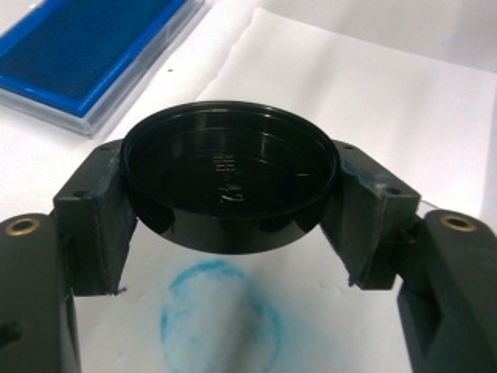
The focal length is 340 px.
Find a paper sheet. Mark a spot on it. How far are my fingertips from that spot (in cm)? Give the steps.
Where the fingertips would meet: pixel (221, 172), depth ~ 10.8 cm
Paper sheet: pixel (399, 103), depth ~ 18.4 cm
Forward = object depth - fingertip depth = 18.4 - 10.8 = 7.6 cm
Right of the fingertips ~ 10.1 cm
Down from the fingertips ~ -4.1 cm
Straight-line distance = sqrt(forward**2 + right**2 + down**2) = sqrt(7.6**2 + 10.1**2 + (-4.1)**2) = 13.3 cm
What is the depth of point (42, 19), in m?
0.21
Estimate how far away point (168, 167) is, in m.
0.10
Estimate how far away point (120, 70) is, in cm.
18.6
